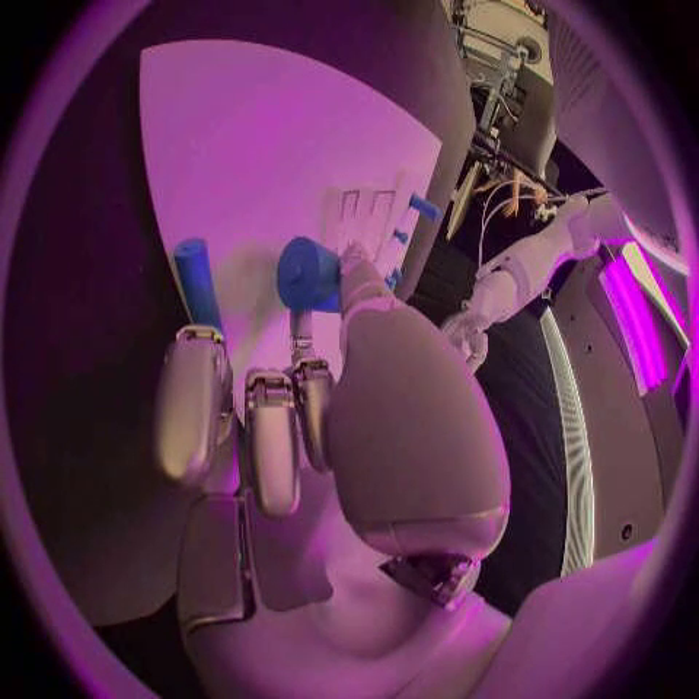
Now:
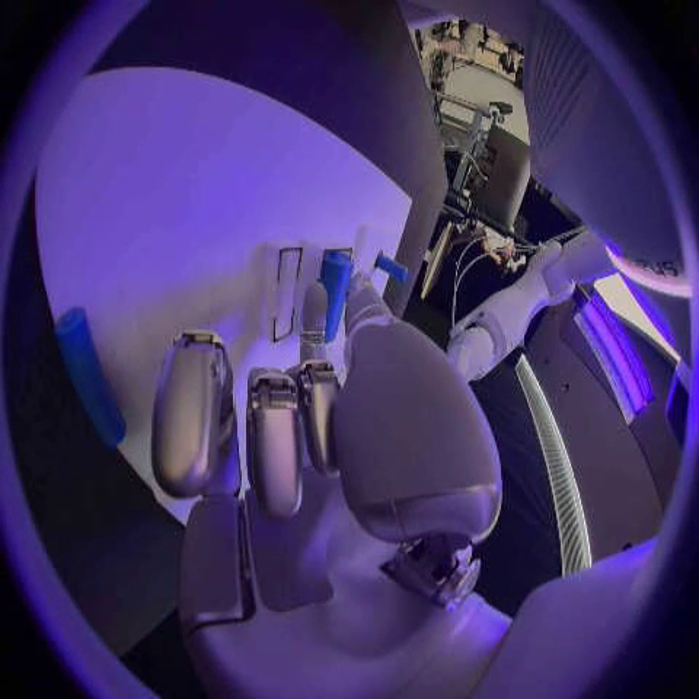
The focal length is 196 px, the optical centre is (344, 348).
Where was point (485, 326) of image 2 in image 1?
[510, 271]
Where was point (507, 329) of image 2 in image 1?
[532, 277]
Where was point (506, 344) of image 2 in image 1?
[530, 291]
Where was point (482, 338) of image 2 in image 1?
[507, 282]
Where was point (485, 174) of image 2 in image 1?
[514, 114]
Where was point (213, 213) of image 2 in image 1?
[293, 164]
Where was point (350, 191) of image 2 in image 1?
[391, 140]
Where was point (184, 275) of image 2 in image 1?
[270, 216]
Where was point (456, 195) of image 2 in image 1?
[484, 135]
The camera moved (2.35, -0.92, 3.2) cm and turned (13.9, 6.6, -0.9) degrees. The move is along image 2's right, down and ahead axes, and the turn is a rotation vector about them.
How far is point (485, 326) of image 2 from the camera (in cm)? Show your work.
In image 1: (510, 271)
Lens distortion: too large to triangulate
Depth by eye ≈ 34.5 cm
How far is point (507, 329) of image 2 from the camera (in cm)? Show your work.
In image 1: (532, 277)
Lens distortion: too large to triangulate
Depth by eye ≈ 32.6 cm
